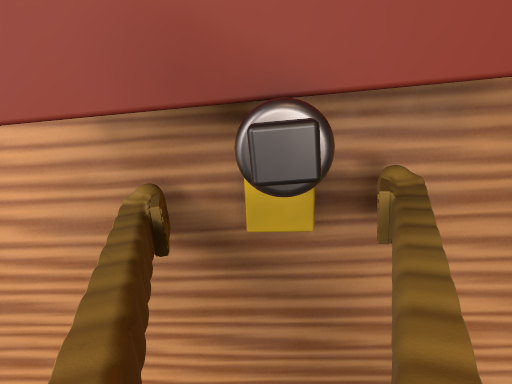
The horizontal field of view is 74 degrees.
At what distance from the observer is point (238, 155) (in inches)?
3.92

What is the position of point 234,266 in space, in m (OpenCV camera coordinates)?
(-0.018, 0.062, 0.279)

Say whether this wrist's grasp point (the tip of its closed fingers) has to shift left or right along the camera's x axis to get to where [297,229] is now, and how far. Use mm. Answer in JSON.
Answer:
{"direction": "right", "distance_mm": 21}

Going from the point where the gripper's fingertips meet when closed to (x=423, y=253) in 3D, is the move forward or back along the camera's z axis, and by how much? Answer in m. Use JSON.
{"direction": "back", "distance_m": 0.111}

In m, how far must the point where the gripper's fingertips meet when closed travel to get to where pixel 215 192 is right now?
0.049

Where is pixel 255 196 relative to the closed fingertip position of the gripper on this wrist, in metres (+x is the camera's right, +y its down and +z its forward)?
(-0.010, -0.004, 0.007)

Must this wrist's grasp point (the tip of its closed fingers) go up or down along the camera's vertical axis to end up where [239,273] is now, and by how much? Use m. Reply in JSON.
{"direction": "down", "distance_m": 0.061}

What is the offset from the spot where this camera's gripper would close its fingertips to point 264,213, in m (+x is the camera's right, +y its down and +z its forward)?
(-0.004, 0.009, 0.010)

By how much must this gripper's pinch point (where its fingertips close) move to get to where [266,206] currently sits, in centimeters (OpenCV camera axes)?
(-0.2, 0.3, 0.9)

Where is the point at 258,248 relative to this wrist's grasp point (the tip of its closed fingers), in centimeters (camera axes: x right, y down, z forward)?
(-0.8, 3.9, 3.9)

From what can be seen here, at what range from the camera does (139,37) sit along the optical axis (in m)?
0.103

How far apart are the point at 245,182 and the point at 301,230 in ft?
0.178

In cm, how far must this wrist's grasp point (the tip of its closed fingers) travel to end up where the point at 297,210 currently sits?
2.3

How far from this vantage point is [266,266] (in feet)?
0.910

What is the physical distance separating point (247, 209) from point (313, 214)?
0.156ft

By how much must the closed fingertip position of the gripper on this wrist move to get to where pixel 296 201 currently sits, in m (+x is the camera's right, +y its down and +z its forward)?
(0.019, 0.000, 0.006)

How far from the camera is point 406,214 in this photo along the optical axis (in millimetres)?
157

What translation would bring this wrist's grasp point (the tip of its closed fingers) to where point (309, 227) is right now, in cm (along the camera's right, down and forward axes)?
(2.9, 1.9, 1.2)

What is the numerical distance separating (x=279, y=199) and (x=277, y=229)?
0.023 m

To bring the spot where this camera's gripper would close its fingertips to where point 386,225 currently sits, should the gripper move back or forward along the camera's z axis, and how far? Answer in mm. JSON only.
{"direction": "back", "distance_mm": 44}
